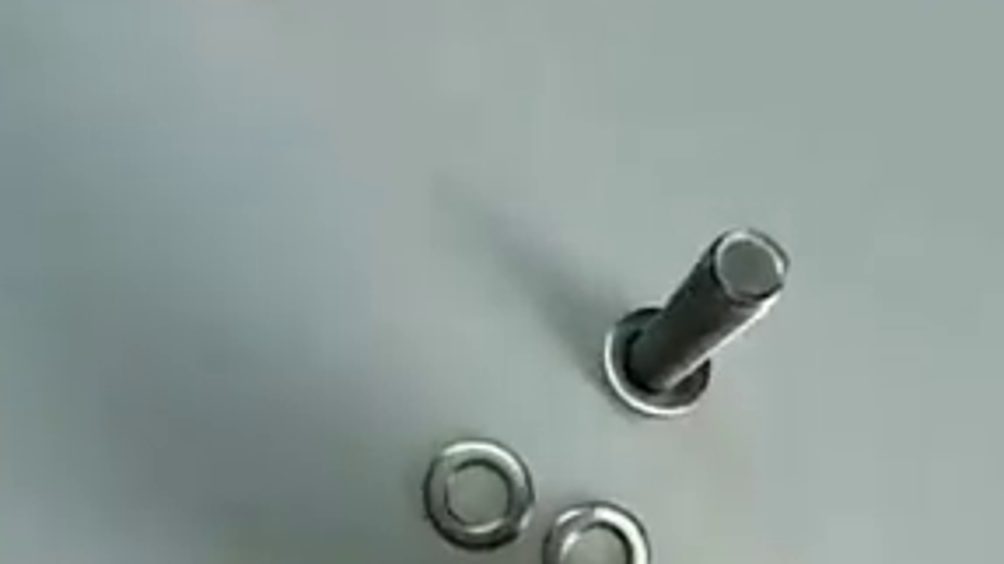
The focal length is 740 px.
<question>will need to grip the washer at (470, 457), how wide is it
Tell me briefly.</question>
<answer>Somewhere near 1.9 centimetres.</answer>
